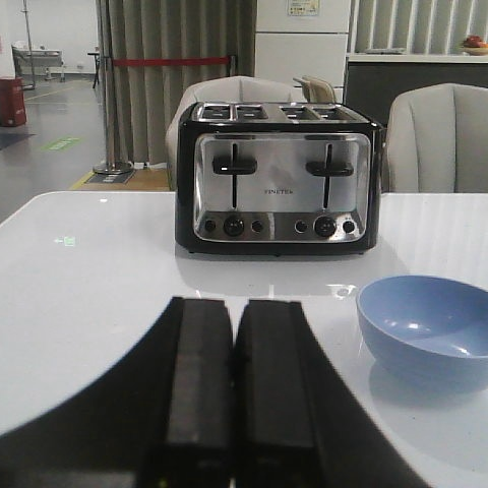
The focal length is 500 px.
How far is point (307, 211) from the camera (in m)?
0.631
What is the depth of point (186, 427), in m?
0.075
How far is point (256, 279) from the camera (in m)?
0.596
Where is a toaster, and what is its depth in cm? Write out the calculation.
Position in the image: (280, 178)
Edge pixels: (176, 176), (379, 180)
Size in the image = sqrt((379 - 176)**2 + (180 - 176)**2) = 203 px
Physical size ~ 25.4 cm
Depth = focal length * physical size / size in the image = 500 * 25.4 / 203 = 62.6 cm
